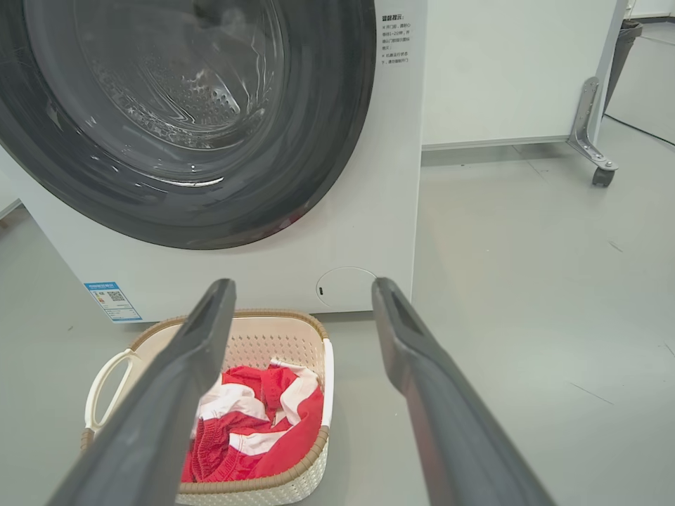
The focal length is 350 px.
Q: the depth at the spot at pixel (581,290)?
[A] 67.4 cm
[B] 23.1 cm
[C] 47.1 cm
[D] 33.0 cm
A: A
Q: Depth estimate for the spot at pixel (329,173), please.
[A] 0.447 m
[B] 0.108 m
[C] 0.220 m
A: A
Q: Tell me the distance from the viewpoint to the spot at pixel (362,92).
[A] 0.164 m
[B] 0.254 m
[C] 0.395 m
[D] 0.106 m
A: C
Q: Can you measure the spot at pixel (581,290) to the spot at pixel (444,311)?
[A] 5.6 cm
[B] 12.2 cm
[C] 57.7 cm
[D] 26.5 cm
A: D
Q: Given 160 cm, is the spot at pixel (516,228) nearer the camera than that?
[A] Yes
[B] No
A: A
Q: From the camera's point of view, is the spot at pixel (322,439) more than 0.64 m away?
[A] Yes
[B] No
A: B
